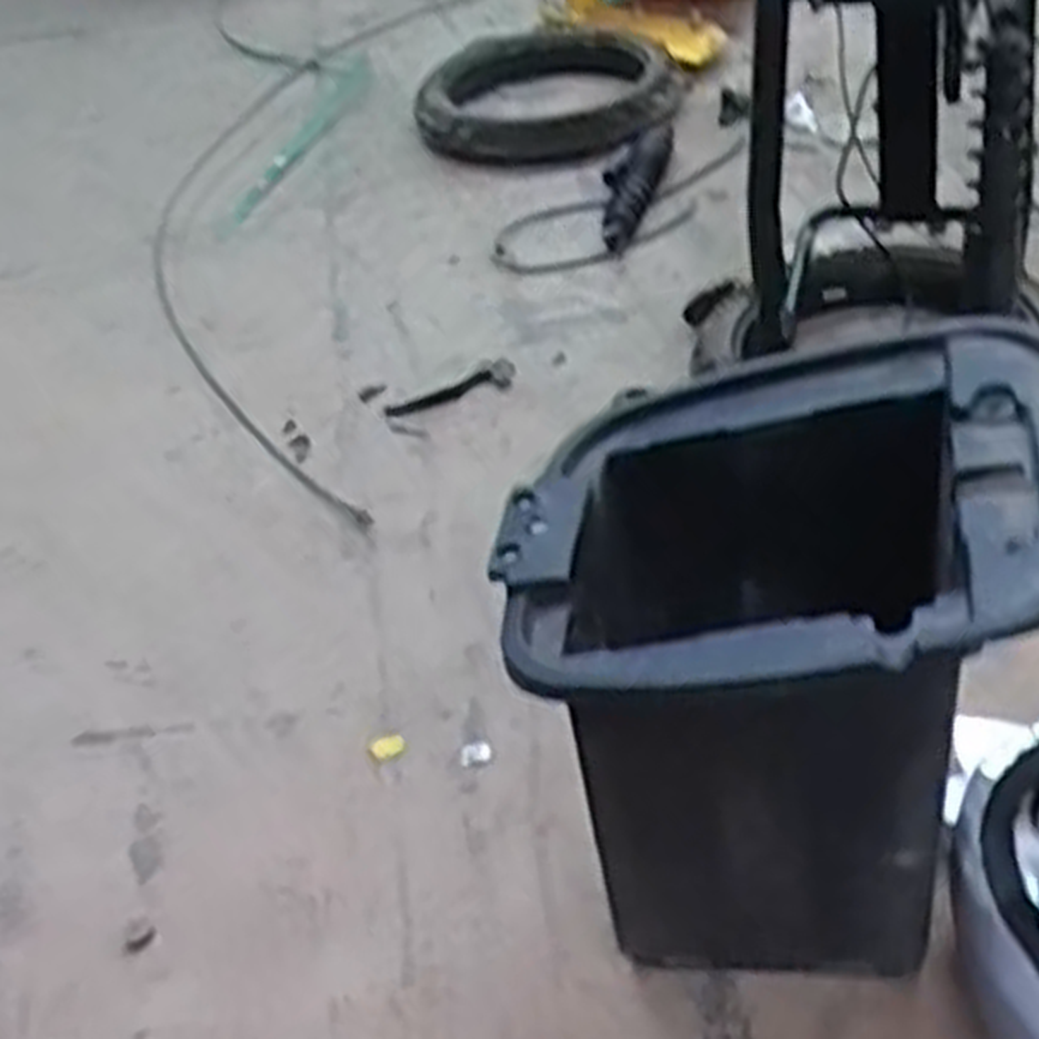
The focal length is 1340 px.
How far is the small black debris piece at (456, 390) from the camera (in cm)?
132.0
